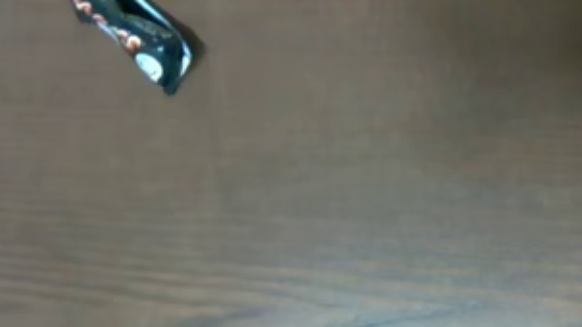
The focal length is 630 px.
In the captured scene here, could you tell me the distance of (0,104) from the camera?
1.342 feet

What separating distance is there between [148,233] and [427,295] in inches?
6.33

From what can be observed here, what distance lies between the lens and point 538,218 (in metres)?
0.32

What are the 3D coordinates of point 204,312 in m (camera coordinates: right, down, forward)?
(-0.046, 0.083, 0.359)

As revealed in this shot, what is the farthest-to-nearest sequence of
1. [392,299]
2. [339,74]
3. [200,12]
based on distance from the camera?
1. [200,12]
2. [339,74]
3. [392,299]

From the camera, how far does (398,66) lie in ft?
1.15

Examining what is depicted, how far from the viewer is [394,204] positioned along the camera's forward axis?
339 mm

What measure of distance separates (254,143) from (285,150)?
0.72 inches

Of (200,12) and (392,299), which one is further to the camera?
(200,12)

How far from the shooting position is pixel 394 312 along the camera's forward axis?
0.33 m

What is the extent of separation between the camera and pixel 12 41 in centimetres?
41.3

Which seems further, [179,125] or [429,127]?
[179,125]

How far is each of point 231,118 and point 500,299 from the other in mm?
181

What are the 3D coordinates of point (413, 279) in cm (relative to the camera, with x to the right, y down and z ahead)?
(6.7, 6.3, 33.1)

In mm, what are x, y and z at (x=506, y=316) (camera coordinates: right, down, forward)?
(114, 81, 314)

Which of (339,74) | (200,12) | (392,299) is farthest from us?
(200,12)

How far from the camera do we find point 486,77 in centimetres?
33.6

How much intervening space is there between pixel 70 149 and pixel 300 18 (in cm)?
15.2

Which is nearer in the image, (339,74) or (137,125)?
(339,74)

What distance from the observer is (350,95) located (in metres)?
0.35

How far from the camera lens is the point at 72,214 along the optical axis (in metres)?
0.39

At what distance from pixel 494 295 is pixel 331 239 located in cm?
9.4

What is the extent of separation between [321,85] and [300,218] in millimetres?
75
